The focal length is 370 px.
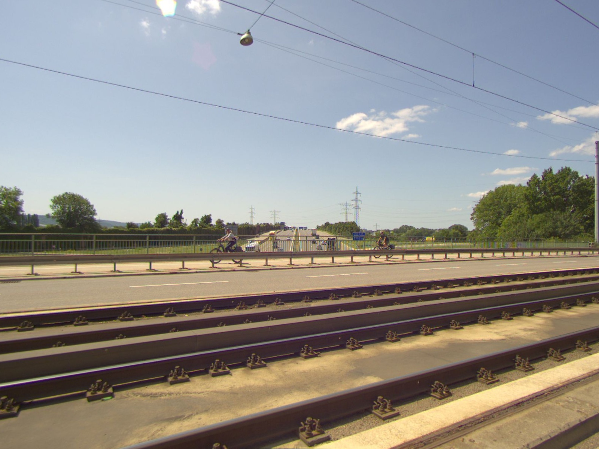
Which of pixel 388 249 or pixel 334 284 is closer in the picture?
pixel 334 284

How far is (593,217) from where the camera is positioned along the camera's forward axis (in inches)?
1794

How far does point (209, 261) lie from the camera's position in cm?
1779

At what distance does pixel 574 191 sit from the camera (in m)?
50.1

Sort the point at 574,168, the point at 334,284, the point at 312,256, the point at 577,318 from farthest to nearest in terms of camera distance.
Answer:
1. the point at 574,168
2. the point at 312,256
3. the point at 334,284
4. the point at 577,318

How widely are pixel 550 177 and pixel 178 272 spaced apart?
174ft

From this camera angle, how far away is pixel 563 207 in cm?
4740

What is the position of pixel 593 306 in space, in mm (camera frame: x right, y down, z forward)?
(6067, 1625, 7801)

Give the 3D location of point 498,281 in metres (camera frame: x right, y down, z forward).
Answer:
(6.01, 1.65, 11.33)

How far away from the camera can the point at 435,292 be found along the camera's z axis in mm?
8234

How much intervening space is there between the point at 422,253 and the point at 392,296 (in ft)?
62.7

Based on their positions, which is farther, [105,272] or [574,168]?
[574,168]

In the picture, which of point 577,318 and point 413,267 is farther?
point 413,267

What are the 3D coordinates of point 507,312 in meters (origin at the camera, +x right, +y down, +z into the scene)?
(3.80, 1.54, 6.86)

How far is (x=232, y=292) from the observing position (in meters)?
8.33

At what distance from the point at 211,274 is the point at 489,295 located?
29.6 ft

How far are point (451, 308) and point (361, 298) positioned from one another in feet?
5.55

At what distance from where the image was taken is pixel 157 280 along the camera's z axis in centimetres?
1145

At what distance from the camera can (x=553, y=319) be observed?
644 centimetres

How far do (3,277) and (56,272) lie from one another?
1502 mm

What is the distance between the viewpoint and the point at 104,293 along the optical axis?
8.96m

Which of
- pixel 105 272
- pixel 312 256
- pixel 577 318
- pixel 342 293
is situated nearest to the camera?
pixel 577 318

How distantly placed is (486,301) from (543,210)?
162ft
